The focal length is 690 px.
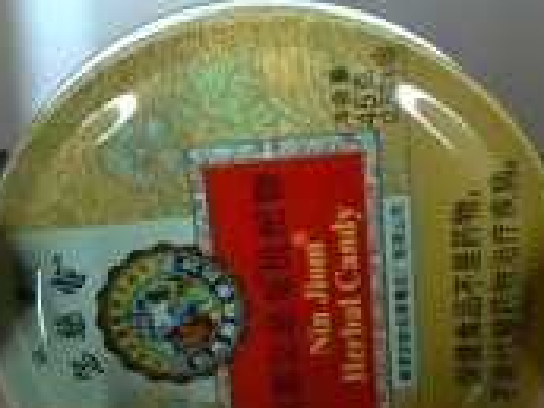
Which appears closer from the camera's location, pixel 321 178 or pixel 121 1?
pixel 321 178

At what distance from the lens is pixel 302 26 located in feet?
0.213

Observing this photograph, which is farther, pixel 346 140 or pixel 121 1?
pixel 121 1

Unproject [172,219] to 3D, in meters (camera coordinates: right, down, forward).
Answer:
(-0.010, 0.002, 0.069)

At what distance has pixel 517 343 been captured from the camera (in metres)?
0.078

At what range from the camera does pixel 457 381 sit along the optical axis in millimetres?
78

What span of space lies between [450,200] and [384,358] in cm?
1.8

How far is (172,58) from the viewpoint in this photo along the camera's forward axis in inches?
2.56

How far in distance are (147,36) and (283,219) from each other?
0.074ft

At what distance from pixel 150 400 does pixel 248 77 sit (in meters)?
0.037

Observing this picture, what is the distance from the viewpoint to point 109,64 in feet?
0.213

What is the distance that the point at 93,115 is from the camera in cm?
6.6

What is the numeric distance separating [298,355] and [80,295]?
0.024 m

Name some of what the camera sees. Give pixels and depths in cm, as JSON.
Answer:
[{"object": "round candy tin", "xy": [267, 276], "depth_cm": 7.2}]

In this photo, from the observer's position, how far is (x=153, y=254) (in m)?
0.071

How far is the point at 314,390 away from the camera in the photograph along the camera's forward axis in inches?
3.01

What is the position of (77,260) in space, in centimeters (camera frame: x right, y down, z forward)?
(-2.0, 0.6, 7.1)
